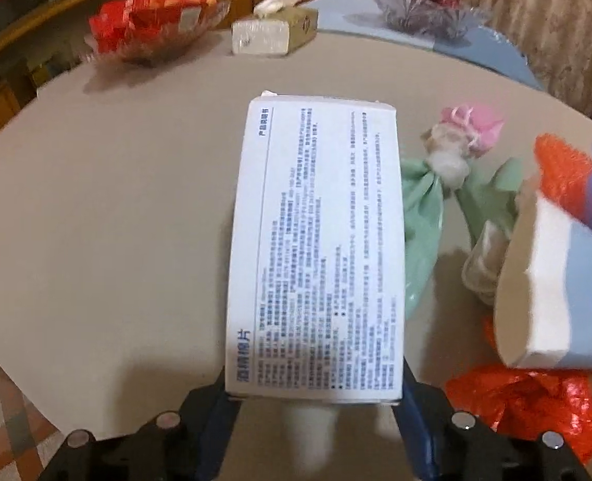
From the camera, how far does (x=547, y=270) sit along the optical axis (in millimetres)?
95

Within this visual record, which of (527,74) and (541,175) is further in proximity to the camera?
(527,74)

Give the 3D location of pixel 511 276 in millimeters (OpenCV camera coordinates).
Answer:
(86, 12, 107)

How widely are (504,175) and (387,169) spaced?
17.6 centimetres

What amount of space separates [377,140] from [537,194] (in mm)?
82

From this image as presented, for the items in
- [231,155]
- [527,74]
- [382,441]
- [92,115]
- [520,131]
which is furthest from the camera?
[527,74]

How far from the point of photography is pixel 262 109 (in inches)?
4.30

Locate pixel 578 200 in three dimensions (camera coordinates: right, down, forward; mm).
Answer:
(145, -27, 118)

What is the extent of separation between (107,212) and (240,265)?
18.0cm

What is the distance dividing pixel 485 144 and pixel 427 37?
408mm

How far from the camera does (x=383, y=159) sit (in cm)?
10.4

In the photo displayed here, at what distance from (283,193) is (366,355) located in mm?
56

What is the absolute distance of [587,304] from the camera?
8.4cm

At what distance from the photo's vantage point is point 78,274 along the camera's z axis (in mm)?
184

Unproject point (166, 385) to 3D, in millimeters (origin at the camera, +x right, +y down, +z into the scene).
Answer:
(-65, 69, 138)

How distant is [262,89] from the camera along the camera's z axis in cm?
32.4

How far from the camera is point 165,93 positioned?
0.35m

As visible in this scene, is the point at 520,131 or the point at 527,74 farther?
the point at 527,74

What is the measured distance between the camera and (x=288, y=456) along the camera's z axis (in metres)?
0.12

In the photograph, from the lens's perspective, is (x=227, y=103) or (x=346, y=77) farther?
(x=346, y=77)

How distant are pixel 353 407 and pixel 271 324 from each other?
0.07 metres

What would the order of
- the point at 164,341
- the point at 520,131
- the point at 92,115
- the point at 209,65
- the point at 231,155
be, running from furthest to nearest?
the point at 209,65, the point at 92,115, the point at 520,131, the point at 231,155, the point at 164,341

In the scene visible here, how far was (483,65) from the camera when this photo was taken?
0.41 metres
